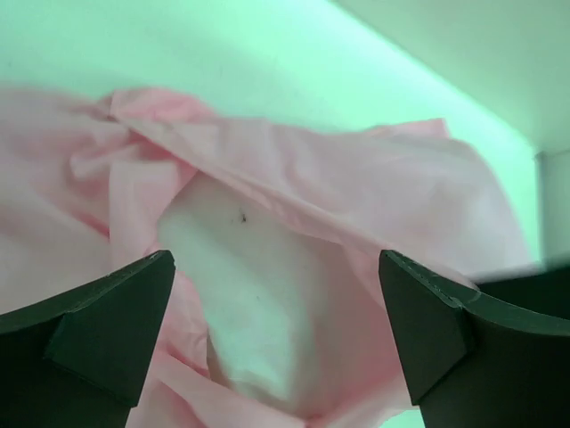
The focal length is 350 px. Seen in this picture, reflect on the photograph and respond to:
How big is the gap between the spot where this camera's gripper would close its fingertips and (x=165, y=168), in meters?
0.253

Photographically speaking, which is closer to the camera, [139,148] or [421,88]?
[139,148]

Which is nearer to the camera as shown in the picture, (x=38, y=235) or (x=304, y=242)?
(x=38, y=235)

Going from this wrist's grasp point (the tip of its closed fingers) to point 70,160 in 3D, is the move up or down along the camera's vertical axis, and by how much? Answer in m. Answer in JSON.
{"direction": "up", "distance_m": 0.071}

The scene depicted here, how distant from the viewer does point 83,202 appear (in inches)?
13.18

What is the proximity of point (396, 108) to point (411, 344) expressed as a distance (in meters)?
0.568

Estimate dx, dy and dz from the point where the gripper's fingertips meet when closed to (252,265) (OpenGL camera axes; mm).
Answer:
(-33, -41, -254)

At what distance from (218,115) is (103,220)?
18.6cm

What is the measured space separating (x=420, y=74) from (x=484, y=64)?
4.79 inches

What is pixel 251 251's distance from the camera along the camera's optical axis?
1.334ft

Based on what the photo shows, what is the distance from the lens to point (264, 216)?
1.380 ft

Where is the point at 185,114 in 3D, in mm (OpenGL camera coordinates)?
(-116, 117, -404)

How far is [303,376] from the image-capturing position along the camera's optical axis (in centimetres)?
39.7

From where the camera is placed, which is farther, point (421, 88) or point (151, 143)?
point (421, 88)

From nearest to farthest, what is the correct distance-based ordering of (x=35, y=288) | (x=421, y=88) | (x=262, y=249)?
(x=35, y=288)
(x=262, y=249)
(x=421, y=88)

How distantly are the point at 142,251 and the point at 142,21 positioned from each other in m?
0.284

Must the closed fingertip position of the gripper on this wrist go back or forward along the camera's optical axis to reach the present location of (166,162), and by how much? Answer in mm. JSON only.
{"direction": "forward", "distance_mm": 216}

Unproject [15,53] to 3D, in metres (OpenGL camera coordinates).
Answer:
(-0.273, 0.163, -0.351)

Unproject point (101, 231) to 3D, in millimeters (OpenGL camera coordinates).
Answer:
(-179, -15, -337)

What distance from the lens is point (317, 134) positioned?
48.2cm

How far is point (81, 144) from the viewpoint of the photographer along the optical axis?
34.9 cm

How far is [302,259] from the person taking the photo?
16.94 inches

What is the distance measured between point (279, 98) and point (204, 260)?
0.255m

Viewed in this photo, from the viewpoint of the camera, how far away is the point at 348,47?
1.916 feet

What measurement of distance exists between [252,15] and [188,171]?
0.902 feet

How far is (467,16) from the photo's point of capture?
1.887ft

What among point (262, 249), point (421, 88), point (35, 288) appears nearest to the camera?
point (35, 288)
